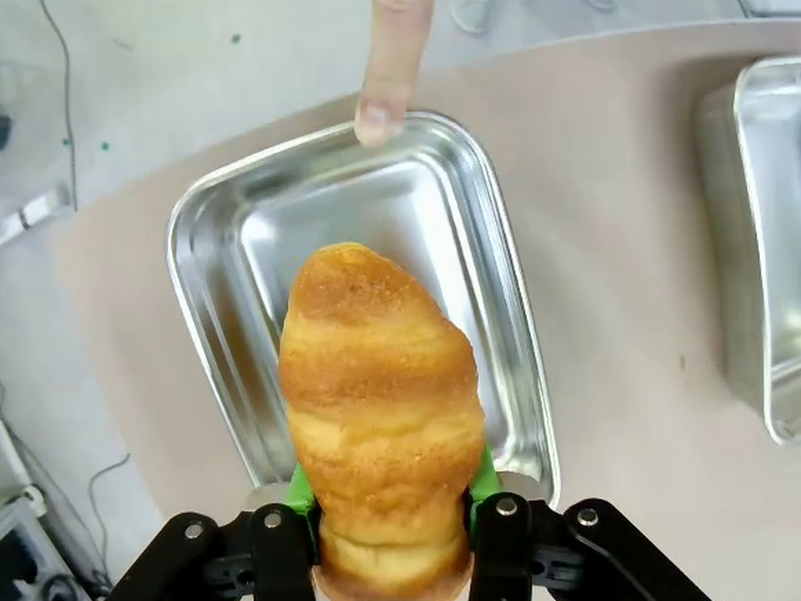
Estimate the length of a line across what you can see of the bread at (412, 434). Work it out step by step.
True span ≈ 4.6 cm
Opposite edges: (293, 441), (486, 430)
Span in pixels = √((486 - 293)² + (441 - 430)²) = 193 px
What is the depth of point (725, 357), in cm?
22.0
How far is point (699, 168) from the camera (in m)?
0.201
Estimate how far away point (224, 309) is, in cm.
21.2
